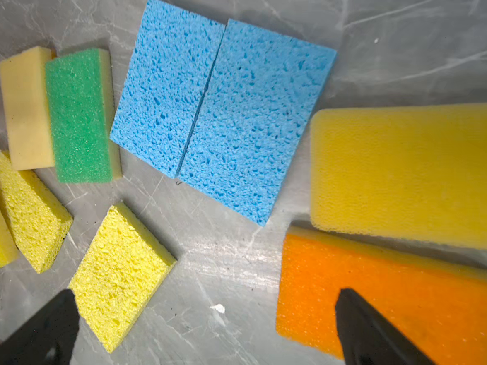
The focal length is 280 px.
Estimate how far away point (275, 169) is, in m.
0.193
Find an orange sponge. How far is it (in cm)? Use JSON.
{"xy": [443, 301], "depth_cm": 15.5}
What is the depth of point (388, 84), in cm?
17.6
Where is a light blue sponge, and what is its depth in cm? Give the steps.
Pixel: (271, 70)
Endpoints: (215, 199), (283, 35)
Apparent size = √((283 - 215)² + (199 - 35)²) = 178 px
Physical size ≈ 11.9 cm
Distance from the camera = focal length · physical size / apparent size = 280 · 11.9 / 178 = 18.7 cm
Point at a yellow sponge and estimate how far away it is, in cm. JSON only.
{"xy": [125, 266], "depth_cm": 26.0}
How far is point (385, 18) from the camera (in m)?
0.174
